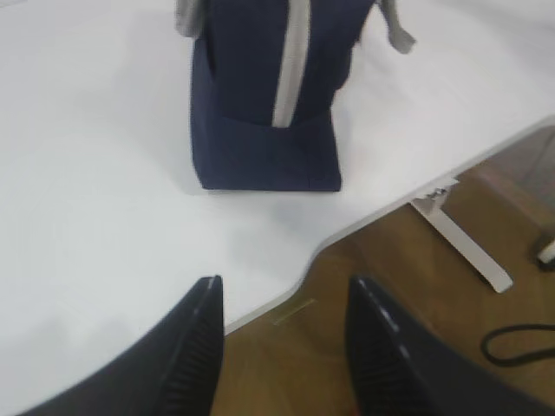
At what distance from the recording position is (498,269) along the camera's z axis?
106.2 cm

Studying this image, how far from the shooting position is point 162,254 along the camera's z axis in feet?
1.208

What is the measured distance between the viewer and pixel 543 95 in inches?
19.37

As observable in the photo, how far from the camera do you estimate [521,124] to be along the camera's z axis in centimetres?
46.4

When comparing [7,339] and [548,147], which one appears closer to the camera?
[7,339]

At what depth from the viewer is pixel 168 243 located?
0.375 meters

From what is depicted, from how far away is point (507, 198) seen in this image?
1.202 m

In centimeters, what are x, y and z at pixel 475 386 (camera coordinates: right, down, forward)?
(3.1, 3.0, 6.8)

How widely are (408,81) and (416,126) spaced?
77 millimetres

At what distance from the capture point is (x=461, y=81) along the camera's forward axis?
50.8cm

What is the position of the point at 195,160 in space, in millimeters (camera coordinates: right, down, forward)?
(-77, -32, 397)

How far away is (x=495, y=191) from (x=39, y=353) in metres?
1.205

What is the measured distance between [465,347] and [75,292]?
877 millimetres

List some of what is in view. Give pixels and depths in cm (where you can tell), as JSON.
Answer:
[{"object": "lunch bag", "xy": [261, 130], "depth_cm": 32.8}, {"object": "white table leg", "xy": [460, 243], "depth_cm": 110.9}, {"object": "black cable", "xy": [510, 360]}]

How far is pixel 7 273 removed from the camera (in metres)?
0.359

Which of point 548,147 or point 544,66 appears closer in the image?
point 544,66
